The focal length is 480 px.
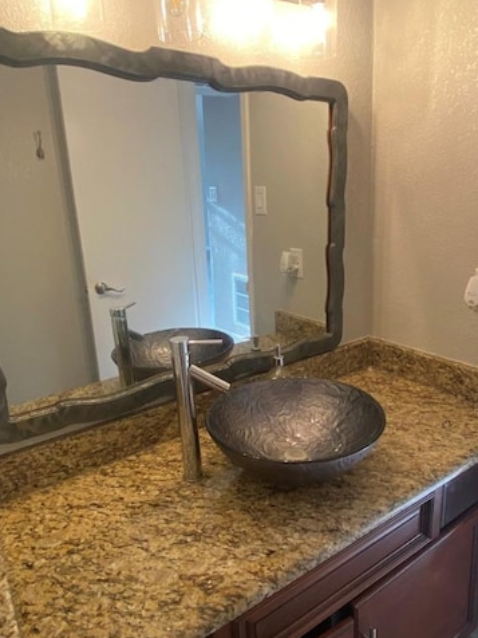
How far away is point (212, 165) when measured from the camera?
1232mm

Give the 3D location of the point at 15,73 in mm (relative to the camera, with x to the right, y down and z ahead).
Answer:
(-439, -485, 947)

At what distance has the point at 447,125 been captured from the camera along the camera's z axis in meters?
1.27

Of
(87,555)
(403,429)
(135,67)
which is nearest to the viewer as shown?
(87,555)

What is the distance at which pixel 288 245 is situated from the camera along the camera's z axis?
56.2 inches

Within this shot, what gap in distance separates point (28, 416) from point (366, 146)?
3.93 feet

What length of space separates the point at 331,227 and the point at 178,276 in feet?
1.64

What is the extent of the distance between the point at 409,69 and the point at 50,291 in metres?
1.14

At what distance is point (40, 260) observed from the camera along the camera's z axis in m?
1.04

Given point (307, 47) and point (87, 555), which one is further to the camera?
point (307, 47)

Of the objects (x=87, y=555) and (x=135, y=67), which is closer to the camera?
(x=87, y=555)

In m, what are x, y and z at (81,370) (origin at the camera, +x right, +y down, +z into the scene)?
(-0.37, 0.12, 1.13)

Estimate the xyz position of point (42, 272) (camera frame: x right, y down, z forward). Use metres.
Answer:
(-0.43, -0.10, 1.05)

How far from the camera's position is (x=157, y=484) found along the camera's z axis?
107cm

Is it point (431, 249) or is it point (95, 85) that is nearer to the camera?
point (95, 85)

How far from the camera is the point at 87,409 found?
1.10m

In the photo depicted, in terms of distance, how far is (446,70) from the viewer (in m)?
1.24

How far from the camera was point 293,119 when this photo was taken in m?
1.33

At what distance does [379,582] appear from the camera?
104cm

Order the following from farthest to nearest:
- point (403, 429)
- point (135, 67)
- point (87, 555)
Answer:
point (403, 429)
point (135, 67)
point (87, 555)

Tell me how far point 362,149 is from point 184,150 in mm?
587

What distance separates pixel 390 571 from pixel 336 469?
1.13 ft

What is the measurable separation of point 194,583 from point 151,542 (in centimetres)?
13
